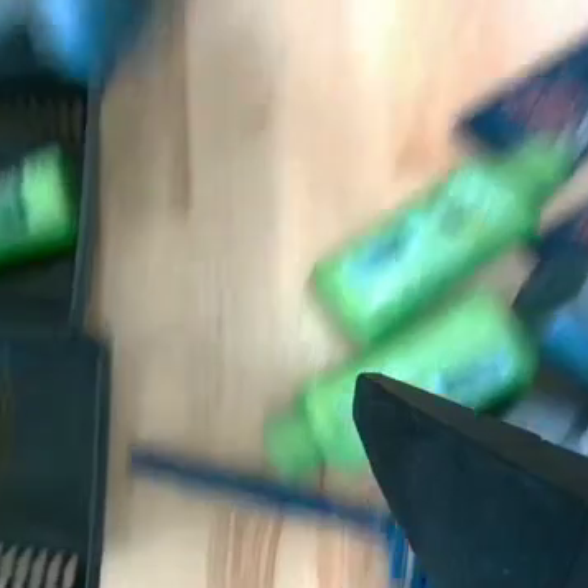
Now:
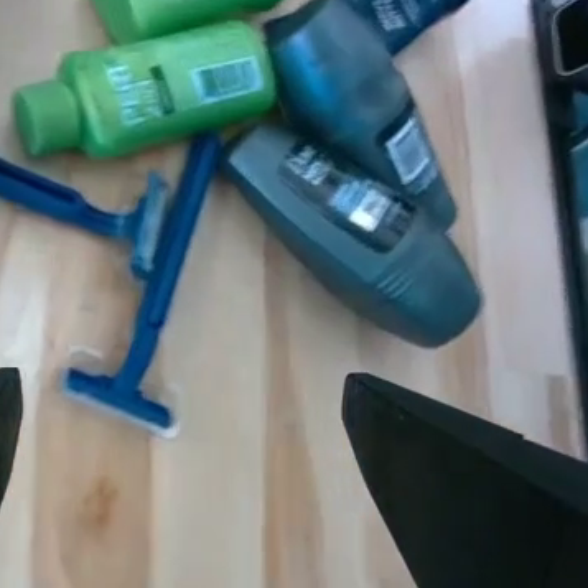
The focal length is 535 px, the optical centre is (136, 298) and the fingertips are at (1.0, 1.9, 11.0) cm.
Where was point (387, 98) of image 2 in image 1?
out of view
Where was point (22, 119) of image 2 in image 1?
[269, 455]
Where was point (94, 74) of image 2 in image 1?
[324, 406]
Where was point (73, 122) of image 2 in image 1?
[310, 455]
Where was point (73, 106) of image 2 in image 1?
[307, 444]
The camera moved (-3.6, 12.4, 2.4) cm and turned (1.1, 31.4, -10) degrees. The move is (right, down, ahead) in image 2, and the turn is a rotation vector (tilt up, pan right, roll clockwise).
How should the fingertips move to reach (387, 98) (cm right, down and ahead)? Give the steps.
Match in image 1: out of view, so can't triangulate
Estimated depth ≈ 20.6 cm
Right of the camera ≈ 9.8 cm
Down from the camera ≈ -7.8 cm
From the fingertips = (right, down, depth) − fingertips = (9.8, -7.8, 20.6) − (1.0, 1.9, 11.0) = (8.8, -9.7, 9.6) cm
Would closing now pinch that exact spot? no
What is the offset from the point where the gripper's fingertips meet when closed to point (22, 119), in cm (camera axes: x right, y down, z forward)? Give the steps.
Match in image 1: (269, 455)
Lens distortion: small
Corrected for the turn = (269, 455) rotated by (-1.1, -31.4, 10) degrees = (-63, 466)
Parallax in y = 466 − 119 = 347 px
Pixels from centre = 466 − 298 = 168 px
Depth = (focal length × move down − pixels from centre × move ahead) ÷ parallax = (535 × 12.4 − 168 × 2.4) ÷ 347 = (6634 − 403.2) ÷ 347 = 6230.8 ÷ 347 = 18.0 cm
Right of the camera = (x − centre x) × depth ÷ focal length = (22 − 136) × 18.0 ÷ 535 = -3.8 cm
Down from the camera = (y − centre y) × depth ÷ focal length = (119 − 298) × 18.0 ÷ 535 = -6.0 cm
From the fingertips = (right, down, depth) − fingertips = (-3.8, -6.0, 18.0) − (1.0, 1.9, 11.0) = (-4.8, -7.9, 7.0) cm
Would closing now pinch that exact spot? no
